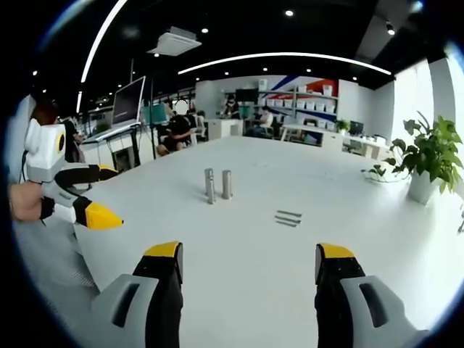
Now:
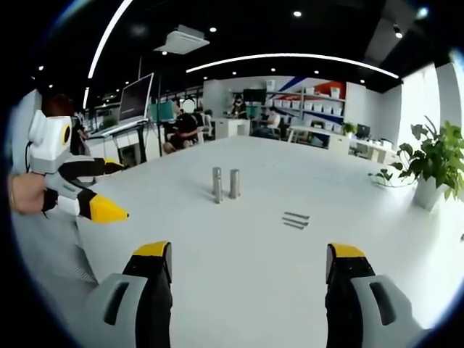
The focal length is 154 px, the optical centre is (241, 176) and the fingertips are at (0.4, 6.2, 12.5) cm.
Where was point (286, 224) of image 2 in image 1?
[279, 222]
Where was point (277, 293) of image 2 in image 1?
[270, 292]
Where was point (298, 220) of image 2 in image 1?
[290, 218]
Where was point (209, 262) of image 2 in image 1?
[204, 262]
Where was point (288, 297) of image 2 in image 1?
[281, 295]
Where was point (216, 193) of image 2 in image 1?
[209, 194]
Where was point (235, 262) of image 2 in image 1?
[228, 262]
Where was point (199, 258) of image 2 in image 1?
[194, 258]
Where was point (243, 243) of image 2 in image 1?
[237, 243]
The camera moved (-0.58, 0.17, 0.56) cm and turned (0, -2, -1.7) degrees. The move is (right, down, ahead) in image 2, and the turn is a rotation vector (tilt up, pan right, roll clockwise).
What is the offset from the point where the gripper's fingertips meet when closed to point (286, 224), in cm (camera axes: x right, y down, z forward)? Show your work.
Same point in image 1: (279, 222)
Lens distortion: small
Without the rotation = (279, 222) rotated by (0, 2, 1.7) degrees = (283, 224)
Shift in x = 283 − 286 = -3 px, too small to triangulate
Depth ≈ 26.7 cm
Right of the camera ≈ 8.4 cm
Down from the camera ≈ 8.9 cm
Offset = (right, down, depth) − fingertips = (8.4, 8.9, 26.7) − (0.4, 6.2, 12.5) = (8.0, 2.7, 14.2) cm
Between the fingers? no
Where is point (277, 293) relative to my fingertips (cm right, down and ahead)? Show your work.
Same point in image 1: (270, 292)
Lens distortion: too large to triangulate
Depth ≈ 14.1 cm
Right of the camera ≈ 4.3 cm
Down from the camera ≈ 14.1 cm
Offset = (right, down, depth) − fingertips = (4.3, 14.1, 14.1) − (0.4, 6.2, 12.5) = (3.9, 7.9, 1.6) cm
Between the fingers? no
